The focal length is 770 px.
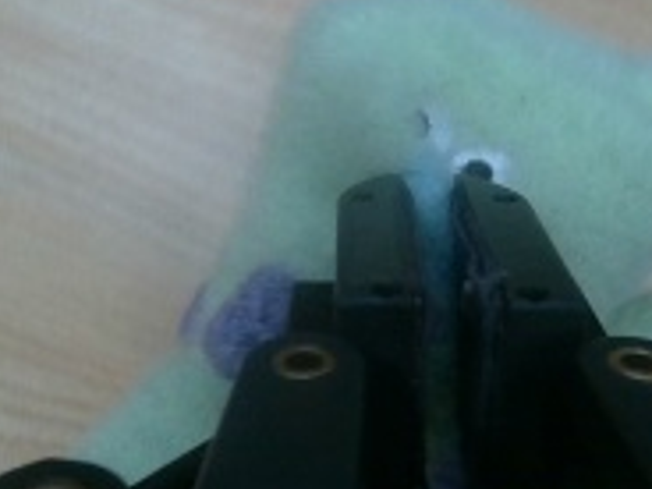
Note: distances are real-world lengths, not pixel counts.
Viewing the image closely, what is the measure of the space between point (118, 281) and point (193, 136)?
0.115 feet

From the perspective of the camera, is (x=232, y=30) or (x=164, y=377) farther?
(x=232, y=30)

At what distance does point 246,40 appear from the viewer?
174mm

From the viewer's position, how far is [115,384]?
0.142 meters

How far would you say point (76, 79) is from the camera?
16.8cm

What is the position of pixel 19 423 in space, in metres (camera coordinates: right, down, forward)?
(-0.054, 0.032, 0.140)

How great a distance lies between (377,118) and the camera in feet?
0.316

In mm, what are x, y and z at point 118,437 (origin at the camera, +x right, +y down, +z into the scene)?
(-34, 32, 130)

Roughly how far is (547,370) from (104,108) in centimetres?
12.3

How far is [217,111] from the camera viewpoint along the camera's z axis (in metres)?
0.167

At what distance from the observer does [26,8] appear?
175mm

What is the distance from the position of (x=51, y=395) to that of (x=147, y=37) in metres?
0.081

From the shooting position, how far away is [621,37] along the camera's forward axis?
179 mm

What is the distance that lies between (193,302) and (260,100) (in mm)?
48

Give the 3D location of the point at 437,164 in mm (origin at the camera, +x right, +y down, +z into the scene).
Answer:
(14, -10, 98)

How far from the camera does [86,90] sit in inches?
6.59

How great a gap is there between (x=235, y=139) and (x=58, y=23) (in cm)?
5.1

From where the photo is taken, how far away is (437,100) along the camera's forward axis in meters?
0.096
